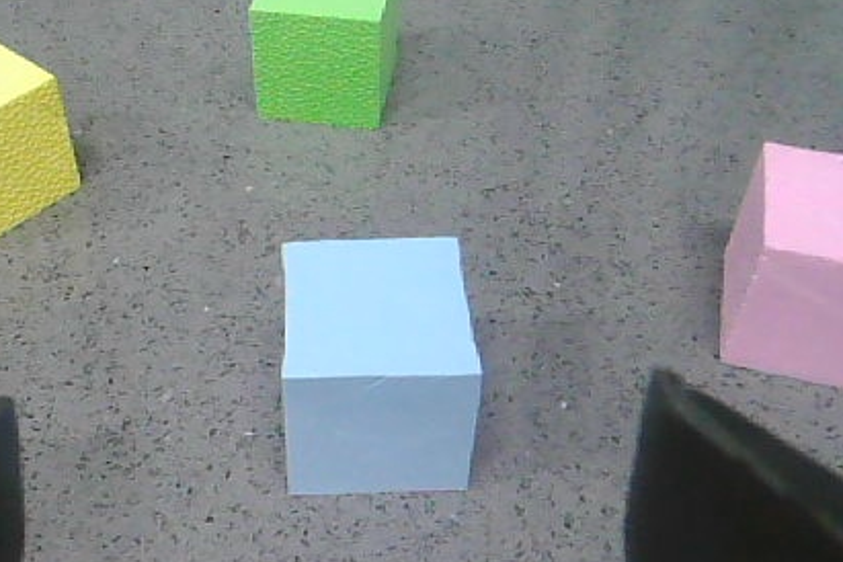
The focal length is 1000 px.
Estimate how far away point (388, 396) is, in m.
0.301
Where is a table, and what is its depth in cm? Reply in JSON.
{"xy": [587, 148], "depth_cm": 46.8}
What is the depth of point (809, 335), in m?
0.351
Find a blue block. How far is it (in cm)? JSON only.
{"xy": [380, 364], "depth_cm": 29.8}
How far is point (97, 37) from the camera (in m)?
0.550
